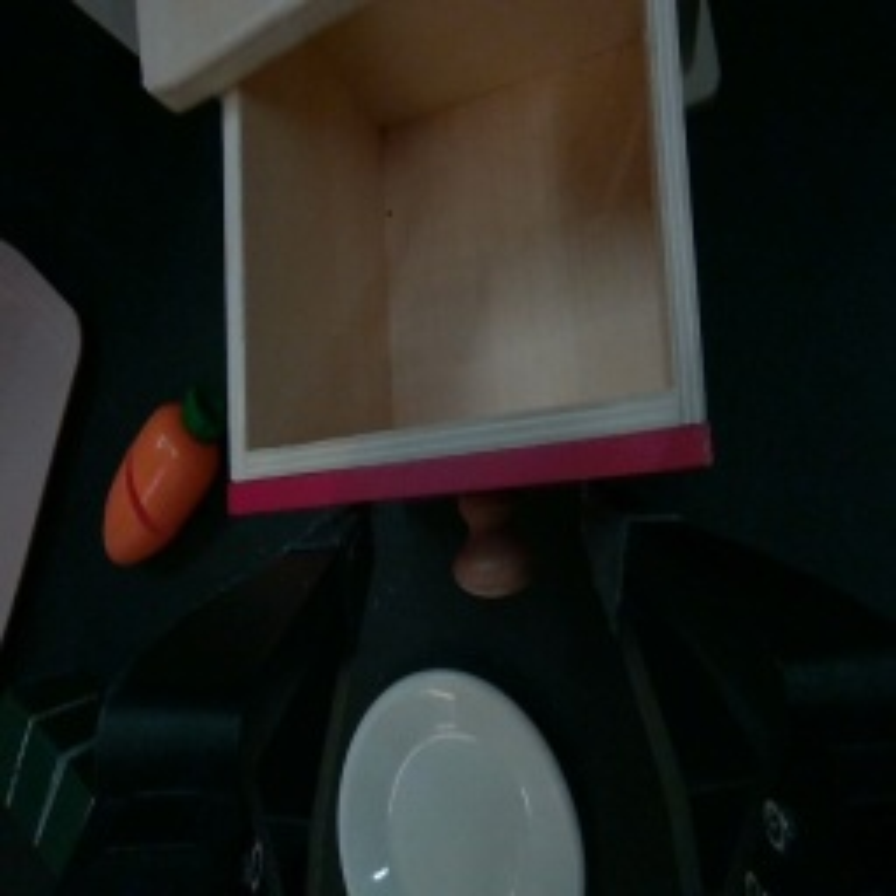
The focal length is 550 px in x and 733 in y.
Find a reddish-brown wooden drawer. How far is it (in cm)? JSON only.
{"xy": [456, 264], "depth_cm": 20.1}
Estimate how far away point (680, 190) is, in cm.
10.0
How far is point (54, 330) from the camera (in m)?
0.283
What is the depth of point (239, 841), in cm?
6.8
